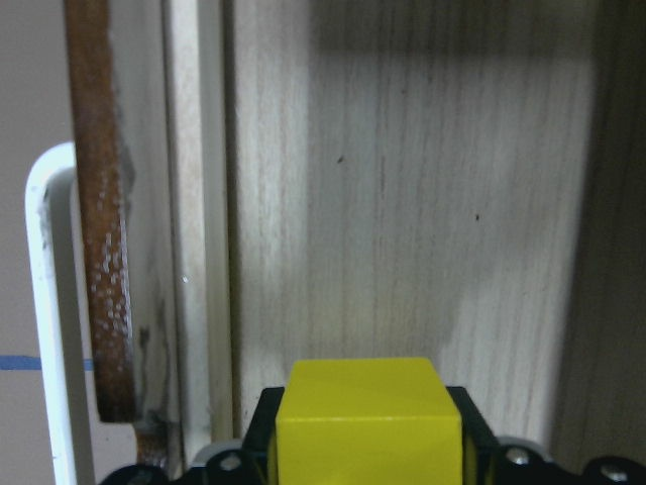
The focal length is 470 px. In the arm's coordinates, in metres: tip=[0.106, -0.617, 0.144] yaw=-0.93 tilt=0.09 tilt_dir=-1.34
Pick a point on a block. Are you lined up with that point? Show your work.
Block: pixel (362, 414)
Where the gripper would land: (362, 412)
Gap right in the picture ~ -0.003 m
Gap up in the picture ~ 0.014 m
Picture right, in the arm's axes = (cos(yaw), sin(yaw)) = (cos(-0.93), sin(-0.93)) = (0.598, -0.802)
Picture up, in the arm's axes = (-sin(yaw), cos(yaw)) = (0.802, 0.598)
Move = gap right * picture right + gap up * picture up = -0.003 * (0.598, -0.802) + 0.014 * (0.802, 0.598) = (0.009, 0.011) m
Goal = tip + move = (0.106, -0.617) + (0.009, 0.011) = (0.115, -0.606) m
Length of the move = sqrt(0.009**2 + 0.011**2) = 0.014 m
Lined up (within 0.02 m)? 0.014 < 0.02, so yes
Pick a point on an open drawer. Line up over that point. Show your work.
Open drawer: pixel (403, 202)
Where the gripper would land: (362, 412)
Gap right in the picture ~ 0.020 m
Gap up in the picture ~ 0.070 m
Picture right, in the arm's axes = (cos(yaw), sin(yaw)) = (cos(-0.93), sin(-0.93)) = (0.598, -0.802)
Picture up, in the arm's axes = (-sin(yaw), cos(yaw)) = (0.802, 0.598)
Move = gap right * picture right + gap up * picture up = 0.020 * (0.598, -0.802) + 0.070 * (0.802, 0.598) = (0.068, 0.026) m
Goal = tip + move = (0.106, -0.617) + (0.068, 0.026) = (0.174, -0.591) m
Length of the move = sqrt(0.068**2 + 0.026**2) = 0.073 m
Lined up before the move (within 0.02 m)? 0.073 >= 0.02, so no
